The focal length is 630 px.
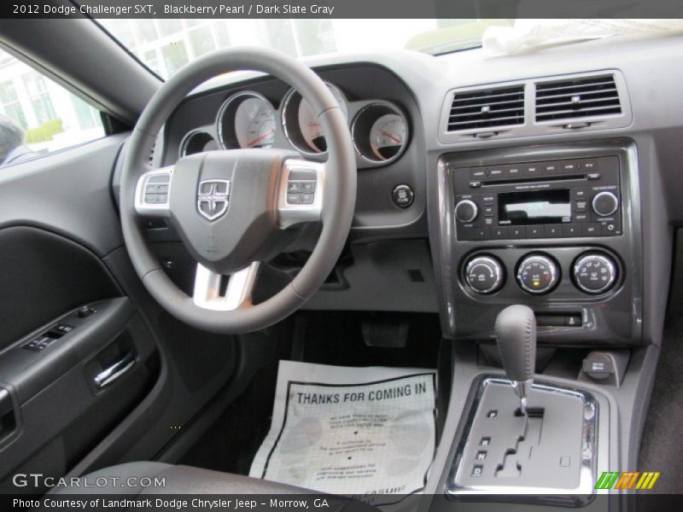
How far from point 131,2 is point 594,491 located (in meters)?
1.26

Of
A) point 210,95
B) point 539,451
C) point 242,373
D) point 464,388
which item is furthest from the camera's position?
point 242,373

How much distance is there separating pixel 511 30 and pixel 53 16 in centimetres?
91

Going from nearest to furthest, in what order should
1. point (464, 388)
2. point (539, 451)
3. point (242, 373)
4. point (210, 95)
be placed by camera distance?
point (539, 451), point (464, 388), point (210, 95), point (242, 373)

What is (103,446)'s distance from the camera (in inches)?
50.8

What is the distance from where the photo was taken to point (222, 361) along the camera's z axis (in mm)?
1664

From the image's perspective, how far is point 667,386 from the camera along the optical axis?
1.19 m

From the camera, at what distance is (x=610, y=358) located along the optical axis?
108 centimetres

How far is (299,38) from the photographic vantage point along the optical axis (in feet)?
4.56

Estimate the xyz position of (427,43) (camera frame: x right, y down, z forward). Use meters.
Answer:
(0.19, -0.47, 1.37)

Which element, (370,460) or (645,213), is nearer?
(645,213)

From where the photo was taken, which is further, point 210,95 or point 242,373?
point 242,373

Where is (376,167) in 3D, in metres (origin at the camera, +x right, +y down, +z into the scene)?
(0.07, -0.17, 1.24)

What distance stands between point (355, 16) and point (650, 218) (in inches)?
29.1

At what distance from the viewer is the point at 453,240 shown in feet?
3.75

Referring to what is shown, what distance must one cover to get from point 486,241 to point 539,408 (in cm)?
30

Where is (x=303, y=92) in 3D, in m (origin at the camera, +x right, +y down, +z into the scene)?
(-0.06, -0.24, 0.94)

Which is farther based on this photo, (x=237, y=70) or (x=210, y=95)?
(x=210, y=95)

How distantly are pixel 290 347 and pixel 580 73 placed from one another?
108cm

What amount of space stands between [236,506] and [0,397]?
0.48 m

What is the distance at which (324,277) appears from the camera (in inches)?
37.4

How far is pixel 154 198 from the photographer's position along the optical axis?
1088mm

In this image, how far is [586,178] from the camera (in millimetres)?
1039
